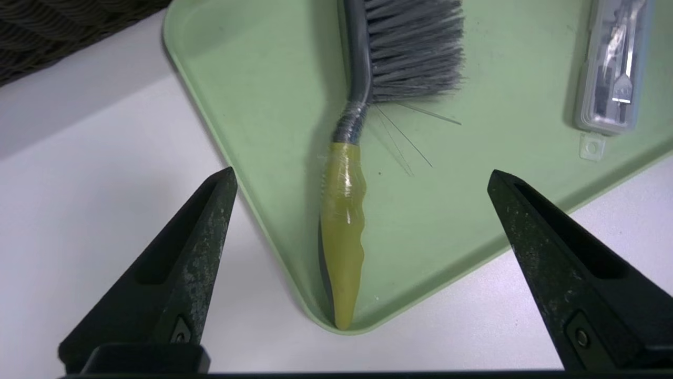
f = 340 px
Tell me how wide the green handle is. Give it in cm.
2.4 cm
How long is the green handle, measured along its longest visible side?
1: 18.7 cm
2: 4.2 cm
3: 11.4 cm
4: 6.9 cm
3: 11.4 cm
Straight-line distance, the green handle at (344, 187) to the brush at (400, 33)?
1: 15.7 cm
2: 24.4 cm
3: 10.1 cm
3: 10.1 cm
